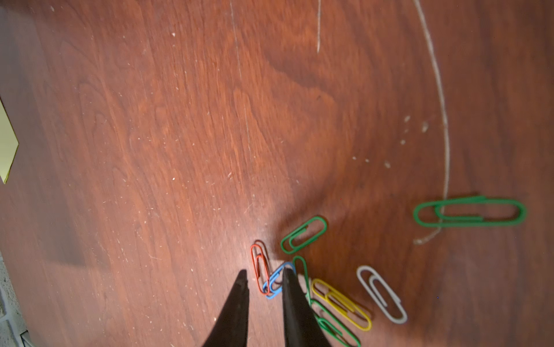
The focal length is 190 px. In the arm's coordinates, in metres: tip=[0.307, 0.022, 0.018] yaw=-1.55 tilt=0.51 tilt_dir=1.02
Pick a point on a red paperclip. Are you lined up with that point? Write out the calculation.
Red paperclip: pixel (260, 267)
Going straight down, the gripper lands at: (276, 268)
Gap right in the picture ≈ -0.010 m
Gap up in the picture ≈ -0.003 m
Picture right, in the arm's axes = (cos(yaw), sin(yaw)) = (cos(-1.55), sin(-1.55)) = (0.021, -1.000)
Picture up, in the arm's axes = (-sin(yaw), cos(yaw)) = (1.000, 0.021)
Move = gap right × picture right + gap up × picture up = -0.010 × (0.021, -1.000) + (-0.003) × (1.000, 0.021) = (-0.003, 0.010) m
Goal = tip + move = (0.307, 0.022) + (-0.003, 0.010) = (0.304, 0.032) m
Length of the move = √((-0.003)² + 0.010²) = 0.010 m
Lined up (within 0.02 m)? 0.010 < 0.02, so yes
